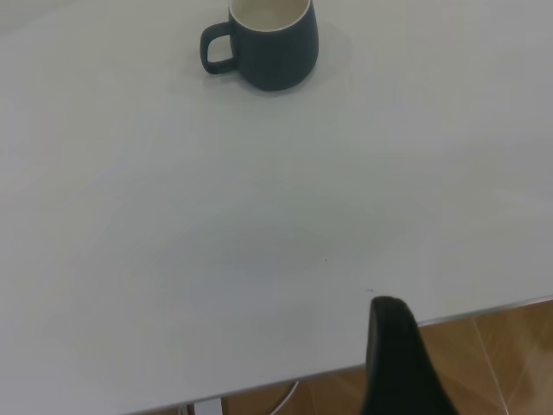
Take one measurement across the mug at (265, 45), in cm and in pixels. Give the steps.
Actual size: about 12.2 cm
Opposite edges: (200, 45), (318, 45)
Apparent size = 318 - 200 = 118 px
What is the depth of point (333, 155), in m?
0.531
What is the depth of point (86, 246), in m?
0.506
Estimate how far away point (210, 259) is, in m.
0.492
